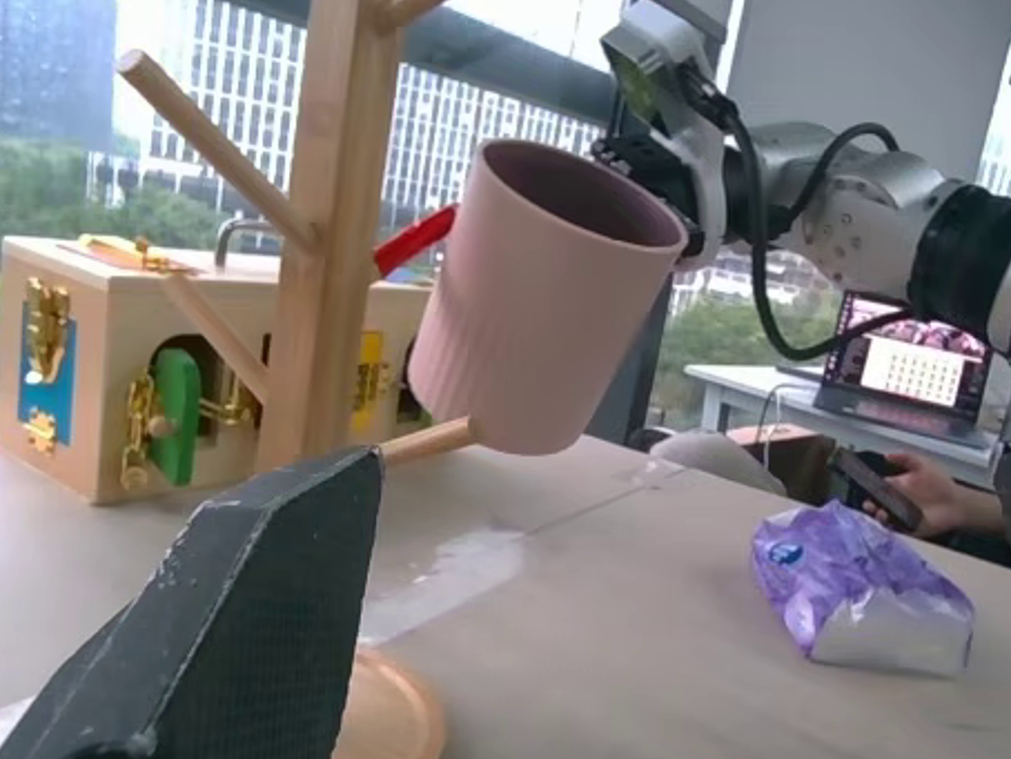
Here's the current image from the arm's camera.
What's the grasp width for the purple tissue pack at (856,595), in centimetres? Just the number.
11.4
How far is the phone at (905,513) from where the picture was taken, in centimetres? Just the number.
78.7
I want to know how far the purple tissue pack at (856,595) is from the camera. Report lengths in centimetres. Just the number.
45.6
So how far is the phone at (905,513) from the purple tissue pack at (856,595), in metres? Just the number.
0.358
